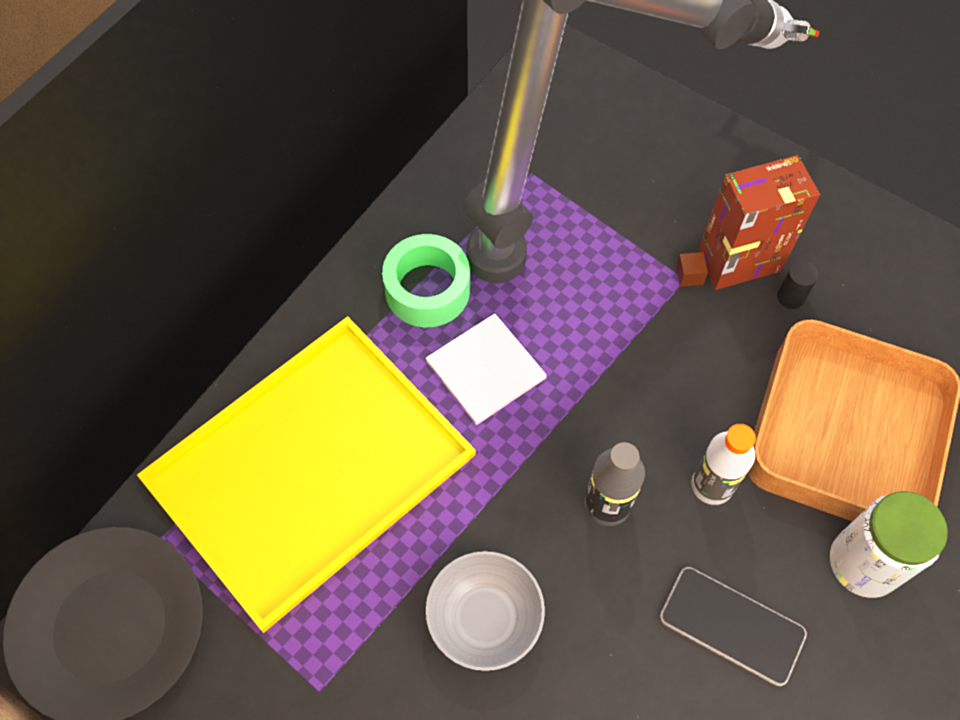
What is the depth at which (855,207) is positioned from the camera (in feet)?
4.750

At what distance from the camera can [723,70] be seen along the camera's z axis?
2362 millimetres

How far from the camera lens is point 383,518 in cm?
124.8

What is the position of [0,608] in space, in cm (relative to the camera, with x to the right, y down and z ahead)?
(-66.5, 34.4, 147.4)

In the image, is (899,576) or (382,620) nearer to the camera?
(899,576)

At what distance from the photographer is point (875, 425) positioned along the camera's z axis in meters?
1.304

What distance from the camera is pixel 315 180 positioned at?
62.64 inches

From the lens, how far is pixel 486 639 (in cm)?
118.7

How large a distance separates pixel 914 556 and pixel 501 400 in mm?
496

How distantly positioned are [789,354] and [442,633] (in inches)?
22.00

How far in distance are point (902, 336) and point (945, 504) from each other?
225mm

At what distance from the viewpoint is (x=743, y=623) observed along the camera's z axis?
1.192 metres

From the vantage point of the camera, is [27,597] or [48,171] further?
[27,597]

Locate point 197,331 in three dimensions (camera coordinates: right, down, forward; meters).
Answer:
(-0.407, -0.041, 1.531)

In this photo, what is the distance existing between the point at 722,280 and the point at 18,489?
0.939 m

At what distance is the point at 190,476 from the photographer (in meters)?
1.270

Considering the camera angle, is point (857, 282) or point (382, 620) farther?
point (857, 282)
